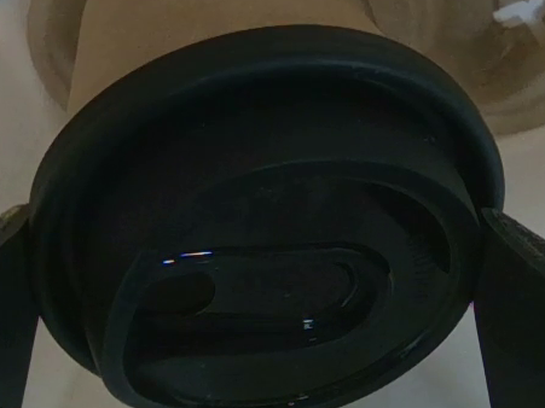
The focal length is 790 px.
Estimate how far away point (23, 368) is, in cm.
13.2
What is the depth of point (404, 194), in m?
0.127
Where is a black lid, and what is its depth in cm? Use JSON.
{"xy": [267, 182], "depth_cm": 11.7}
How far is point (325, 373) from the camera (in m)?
0.146
